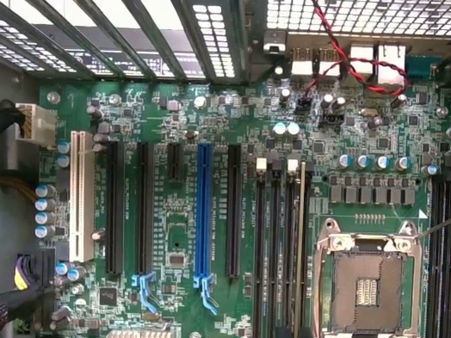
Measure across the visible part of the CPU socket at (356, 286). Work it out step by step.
Real size ≈ 7.8 cm
Opposite edges: (312, 285), (420, 288)
Apparent size = √((420 - 312)² + (288 - 285)²) = 108 px
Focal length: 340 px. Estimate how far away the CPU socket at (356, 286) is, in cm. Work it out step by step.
Depth = focal length · real size / apparent size = 340 · 7.8 / 108 = 24.6 cm
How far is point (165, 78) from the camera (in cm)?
23.0
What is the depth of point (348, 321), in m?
0.241
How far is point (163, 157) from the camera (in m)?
0.236
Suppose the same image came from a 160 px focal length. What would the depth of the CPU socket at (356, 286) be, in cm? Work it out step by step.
Depth = focal length · real size / apparent size = 160 · 7.8 / 108 = 11.6 cm
